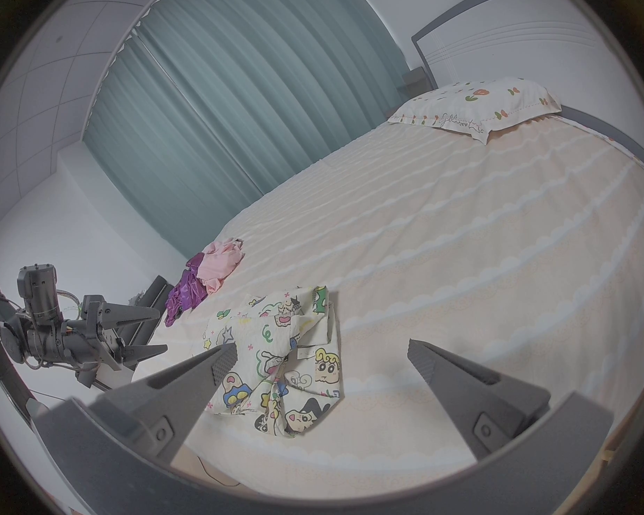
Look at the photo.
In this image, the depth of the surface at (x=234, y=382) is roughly 180 millimeters.
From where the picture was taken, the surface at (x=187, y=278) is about 622 millimeters away.
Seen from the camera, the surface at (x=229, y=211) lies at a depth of 1757 millimeters.
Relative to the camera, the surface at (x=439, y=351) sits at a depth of 69 millimeters.
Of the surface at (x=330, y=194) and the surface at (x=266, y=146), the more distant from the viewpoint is the surface at (x=266, y=146).
